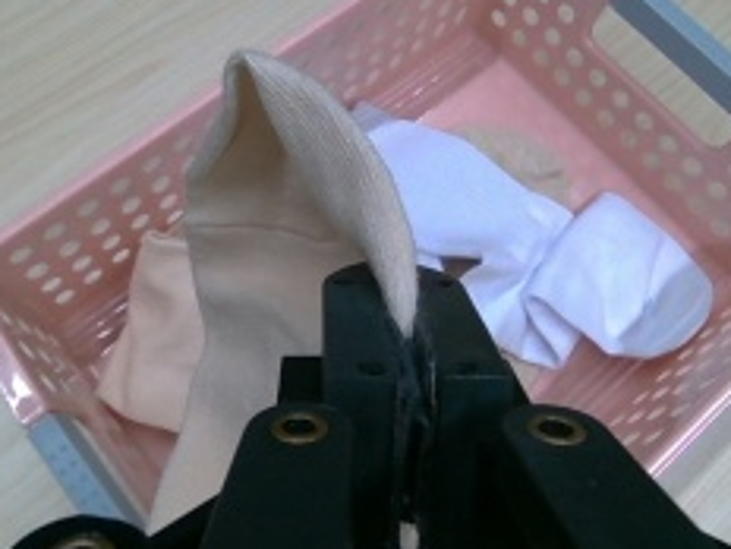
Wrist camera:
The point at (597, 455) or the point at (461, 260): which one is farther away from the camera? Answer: the point at (461, 260)
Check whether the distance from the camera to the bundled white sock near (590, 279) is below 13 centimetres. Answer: no
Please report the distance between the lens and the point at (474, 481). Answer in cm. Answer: ~8.2 centimetres
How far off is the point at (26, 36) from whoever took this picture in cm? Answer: ~35.9 centimetres
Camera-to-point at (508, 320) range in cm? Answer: ~30.3 centimetres
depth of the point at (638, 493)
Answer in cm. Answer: ~6.4 centimetres
